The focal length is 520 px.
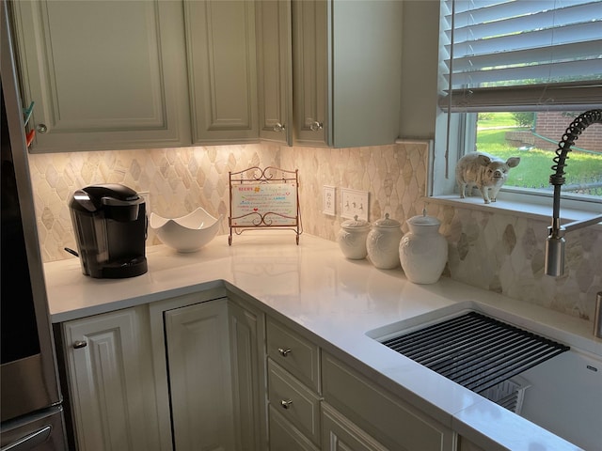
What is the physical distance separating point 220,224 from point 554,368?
1423 mm

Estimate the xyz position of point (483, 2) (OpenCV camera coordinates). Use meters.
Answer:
(0.53, -0.65, 1.52)

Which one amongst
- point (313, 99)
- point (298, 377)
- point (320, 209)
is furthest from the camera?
point (320, 209)

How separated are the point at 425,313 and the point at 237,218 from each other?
1.03m

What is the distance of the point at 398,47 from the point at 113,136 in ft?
3.35

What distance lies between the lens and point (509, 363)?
3.92 ft

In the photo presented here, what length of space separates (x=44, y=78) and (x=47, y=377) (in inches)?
37.4

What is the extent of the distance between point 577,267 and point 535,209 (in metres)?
0.20

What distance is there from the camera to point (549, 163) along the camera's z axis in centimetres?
149

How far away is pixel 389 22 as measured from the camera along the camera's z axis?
5.66ft

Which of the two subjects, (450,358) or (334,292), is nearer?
(450,358)

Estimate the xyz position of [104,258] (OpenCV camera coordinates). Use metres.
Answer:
(-0.66, 0.11, 1.76)

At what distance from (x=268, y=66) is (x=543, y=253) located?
114cm

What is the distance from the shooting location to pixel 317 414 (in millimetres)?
1378

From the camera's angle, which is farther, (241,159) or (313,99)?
(241,159)

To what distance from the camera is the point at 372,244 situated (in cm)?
176

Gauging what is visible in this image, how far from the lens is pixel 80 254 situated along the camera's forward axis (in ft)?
5.89

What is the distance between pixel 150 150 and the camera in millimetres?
2127

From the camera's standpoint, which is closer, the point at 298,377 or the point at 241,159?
the point at 298,377

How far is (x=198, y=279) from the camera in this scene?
1745 mm

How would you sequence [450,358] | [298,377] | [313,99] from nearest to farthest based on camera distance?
[450,358]
[298,377]
[313,99]

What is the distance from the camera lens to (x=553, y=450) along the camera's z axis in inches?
33.9

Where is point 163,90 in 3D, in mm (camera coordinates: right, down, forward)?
(-491, -481, 1857)
